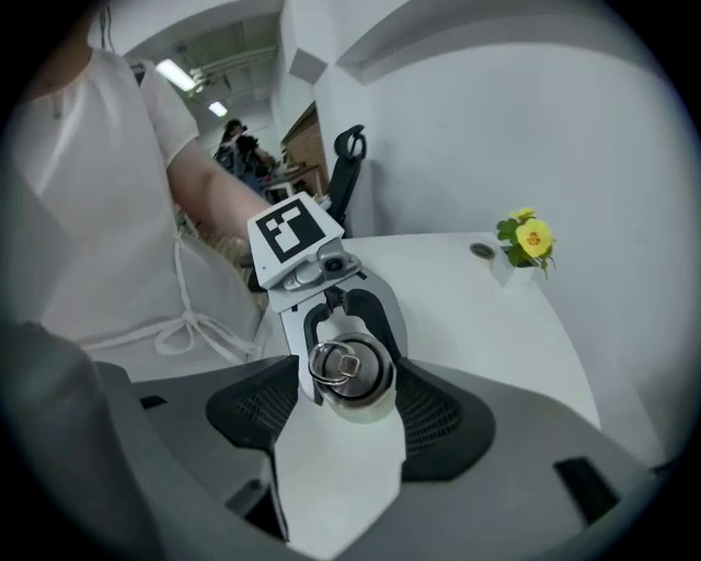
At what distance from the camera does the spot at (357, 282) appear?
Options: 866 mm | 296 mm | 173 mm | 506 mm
173 mm
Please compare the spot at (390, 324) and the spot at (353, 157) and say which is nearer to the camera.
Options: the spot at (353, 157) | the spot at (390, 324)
the spot at (390, 324)
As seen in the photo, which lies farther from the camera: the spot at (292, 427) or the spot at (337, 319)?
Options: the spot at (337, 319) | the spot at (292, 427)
the spot at (337, 319)
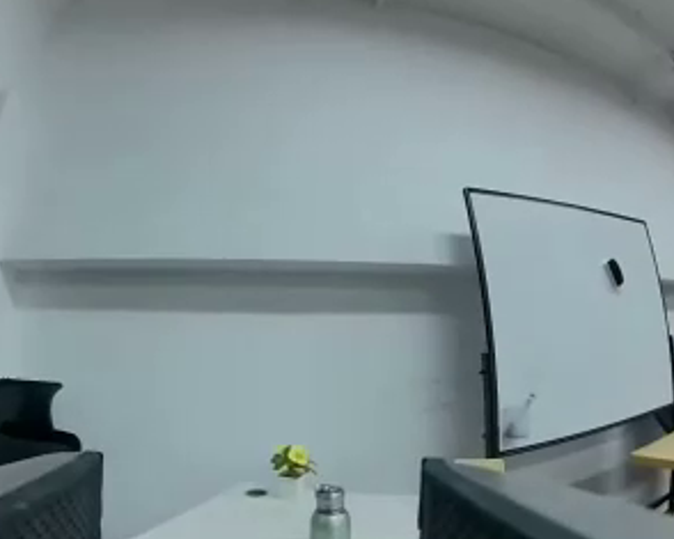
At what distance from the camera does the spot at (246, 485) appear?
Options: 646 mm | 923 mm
923 mm
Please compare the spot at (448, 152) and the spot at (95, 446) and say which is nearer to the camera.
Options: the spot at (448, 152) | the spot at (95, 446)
the spot at (95, 446)
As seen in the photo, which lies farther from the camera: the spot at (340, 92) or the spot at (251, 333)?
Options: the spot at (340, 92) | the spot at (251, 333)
the spot at (340, 92)
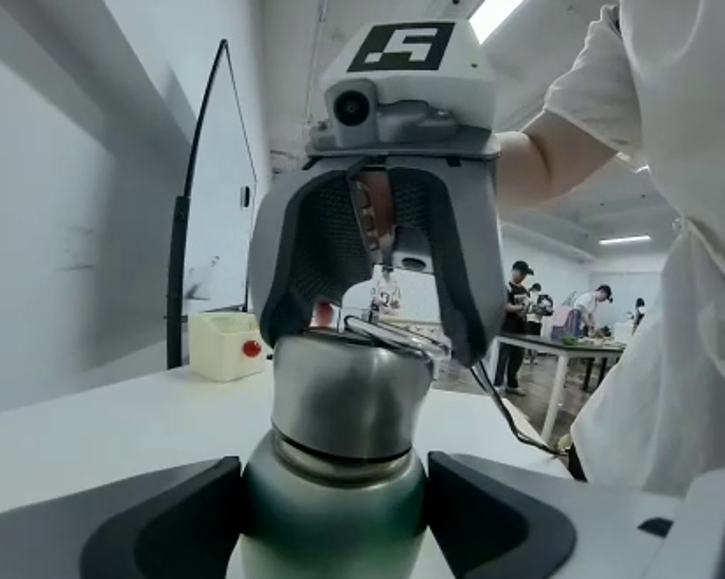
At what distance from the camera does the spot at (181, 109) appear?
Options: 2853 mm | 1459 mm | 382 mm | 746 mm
746 mm
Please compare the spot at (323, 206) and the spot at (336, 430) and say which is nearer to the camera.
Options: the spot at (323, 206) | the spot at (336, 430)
the spot at (336, 430)
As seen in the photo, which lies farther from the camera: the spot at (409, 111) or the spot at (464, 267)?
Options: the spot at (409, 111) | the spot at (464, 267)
the spot at (409, 111)
